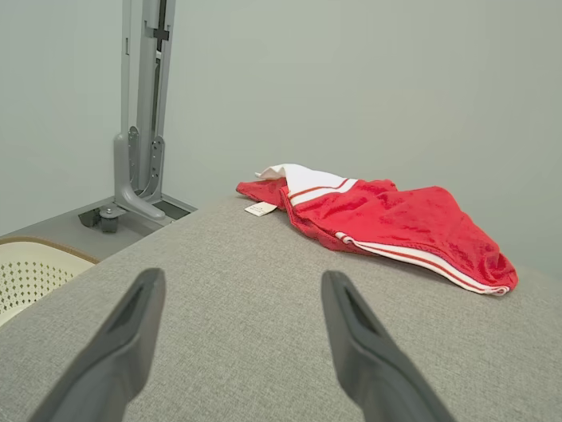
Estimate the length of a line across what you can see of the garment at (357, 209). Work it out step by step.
Actual size: about 28.2 cm
Edges: (259, 180), (500, 252)
Apparent size = sqrt((500 - 259)^2 + (252 - 180)^2) = 252 px
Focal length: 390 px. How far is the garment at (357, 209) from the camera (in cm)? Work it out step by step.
Distance from the camera = focal length * actual size / apparent size = 390 * 28.2 / 252 = 43.6 cm
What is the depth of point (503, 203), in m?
0.72
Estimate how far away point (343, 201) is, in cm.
46.1
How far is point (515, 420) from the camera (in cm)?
25.2
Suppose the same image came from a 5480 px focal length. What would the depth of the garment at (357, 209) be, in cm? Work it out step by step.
Distance from the camera = focal length * actual size / apparent size = 5480 * 28.2 / 252 = 613.2 cm
